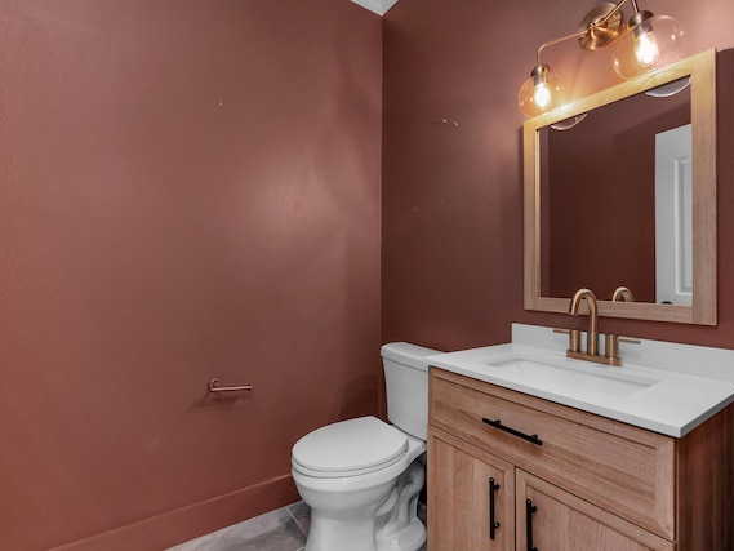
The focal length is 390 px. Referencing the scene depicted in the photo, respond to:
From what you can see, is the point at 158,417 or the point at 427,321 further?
the point at 427,321

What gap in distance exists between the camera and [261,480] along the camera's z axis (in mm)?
1882

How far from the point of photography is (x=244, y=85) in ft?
5.96

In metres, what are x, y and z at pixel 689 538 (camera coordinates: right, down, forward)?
(0.66, 0.54, 0.84)

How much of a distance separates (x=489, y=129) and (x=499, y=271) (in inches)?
23.6

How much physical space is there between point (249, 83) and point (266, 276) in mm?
915

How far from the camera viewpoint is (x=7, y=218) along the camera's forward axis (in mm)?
1328

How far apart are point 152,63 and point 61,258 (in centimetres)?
87

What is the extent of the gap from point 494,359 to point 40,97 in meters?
1.88

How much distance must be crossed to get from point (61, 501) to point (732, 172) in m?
2.39

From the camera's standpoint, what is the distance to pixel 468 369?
1202 millimetres

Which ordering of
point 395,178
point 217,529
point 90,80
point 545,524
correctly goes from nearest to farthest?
point 545,524
point 90,80
point 217,529
point 395,178

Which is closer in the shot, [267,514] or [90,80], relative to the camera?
[90,80]

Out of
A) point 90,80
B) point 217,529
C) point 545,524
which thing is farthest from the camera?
point 217,529

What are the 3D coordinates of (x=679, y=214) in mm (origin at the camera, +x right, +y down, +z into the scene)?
(890, -173, 1173)

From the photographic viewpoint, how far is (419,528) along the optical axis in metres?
1.70

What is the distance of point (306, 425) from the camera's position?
6.61 ft

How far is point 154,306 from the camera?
161cm

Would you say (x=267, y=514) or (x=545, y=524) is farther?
(x=267, y=514)

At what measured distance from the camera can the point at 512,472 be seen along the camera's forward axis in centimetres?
109

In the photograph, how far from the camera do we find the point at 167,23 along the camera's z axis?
1.63 m

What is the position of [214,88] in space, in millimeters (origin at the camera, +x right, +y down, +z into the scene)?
(-685, -839, 1738)

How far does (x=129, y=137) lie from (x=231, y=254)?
0.62 metres
